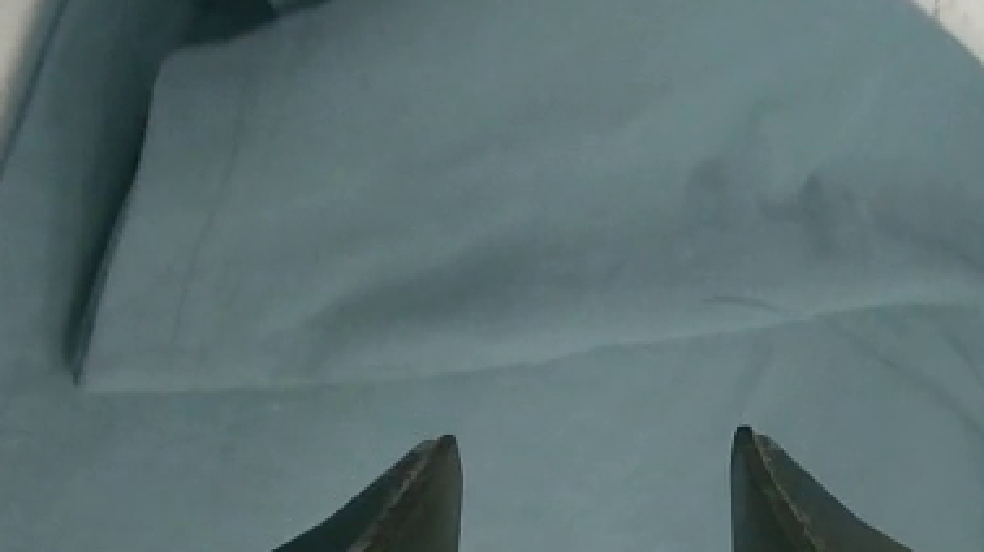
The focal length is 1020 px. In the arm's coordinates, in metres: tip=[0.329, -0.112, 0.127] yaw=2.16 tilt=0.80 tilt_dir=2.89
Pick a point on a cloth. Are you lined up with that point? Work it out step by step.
Cloth: pixel (524, 149)
Spot straight below the gripper: (295, 274)
Offset right in the picture ≈ 0.062 m
Offset up in the picture ≈ 0.021 m
Picture right, in the arm's axes = (cos(yaw), sin(yaw)) = (cos(2.16), sin(2.16)) = (-0.556, 0.831)
Picture up, in the arm's axes = (-sin(yaw), cos(yaw)) = (-0.831, -0.556)
Move = offset right × picture right + offset up × picture up = 0.062 × (-0.556, 0.831) + 0.021 × (-0.831, -0.556) = (-0.052, 0.040) m
Target = tip + move = (0.329, -0.112) + (-0.052, 0.040) = (0.277, -0.072) m
Length of the move = √((-0.052)² + 0.040²) = 0.066 m
Lined up (within 0.02 m)? 0.066 ≥ 0.02, so no
